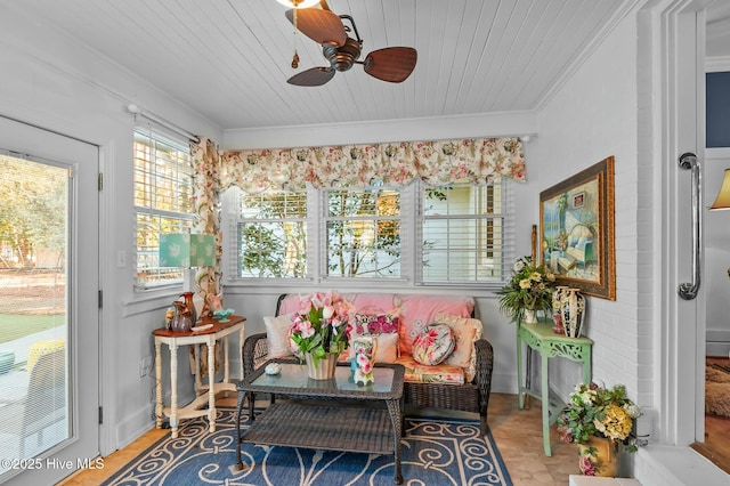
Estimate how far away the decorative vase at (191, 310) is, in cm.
293.6
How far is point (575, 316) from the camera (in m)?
2.54
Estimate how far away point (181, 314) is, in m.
2.85
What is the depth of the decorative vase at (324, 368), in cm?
246.1
